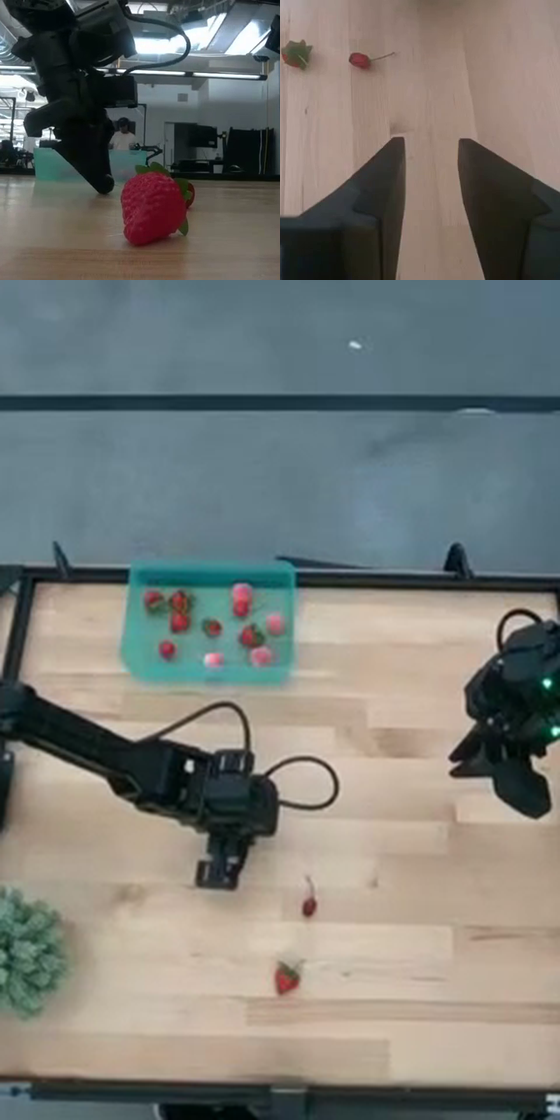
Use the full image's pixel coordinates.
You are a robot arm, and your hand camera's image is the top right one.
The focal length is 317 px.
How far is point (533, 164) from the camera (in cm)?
29.6
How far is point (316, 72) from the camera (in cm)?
40.8
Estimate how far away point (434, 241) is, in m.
0.306
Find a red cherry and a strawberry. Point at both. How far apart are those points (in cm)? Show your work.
Red cherry: at (360, 58), depth ~ 36.9 cm
Strawberry: at (297, 54), depth ~ 39.6 cm
Difference across the image ~ 8.4 cm
Depth difference = 39.6 - 36.9 = 2.7 cm
Total distance = sqrt(difference across the image**2 + depth difference**2) = sqrt(8.4**2 + 2.7**2) = 8.8 cm
